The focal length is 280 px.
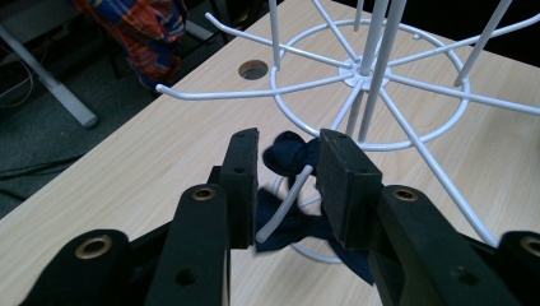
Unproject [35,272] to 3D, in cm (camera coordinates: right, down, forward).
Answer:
(-25.9, 13.1, 30.2)

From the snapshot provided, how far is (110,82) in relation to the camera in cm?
143.2

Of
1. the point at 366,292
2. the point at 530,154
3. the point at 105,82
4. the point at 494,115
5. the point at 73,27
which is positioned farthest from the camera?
the point at 73,27

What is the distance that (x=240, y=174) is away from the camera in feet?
0.262

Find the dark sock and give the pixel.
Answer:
[289, 221]

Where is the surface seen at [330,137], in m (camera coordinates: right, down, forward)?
(0.023, -0.006, 0.104)

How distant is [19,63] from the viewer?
1551mm

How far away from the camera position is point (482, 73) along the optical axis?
0.423 m

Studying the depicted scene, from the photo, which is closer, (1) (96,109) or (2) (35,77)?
(1) (96,109)

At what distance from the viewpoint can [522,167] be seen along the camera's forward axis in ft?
1.096

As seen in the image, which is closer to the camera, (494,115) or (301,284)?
(301,284)

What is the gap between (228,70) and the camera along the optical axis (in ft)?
1.524

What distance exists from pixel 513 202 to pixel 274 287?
286 millimetres

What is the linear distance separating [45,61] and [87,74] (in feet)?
1.036

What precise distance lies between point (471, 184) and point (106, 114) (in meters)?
1.438

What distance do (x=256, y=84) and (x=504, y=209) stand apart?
359 millimetres

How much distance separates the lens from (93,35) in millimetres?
1679

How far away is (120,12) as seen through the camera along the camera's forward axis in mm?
800
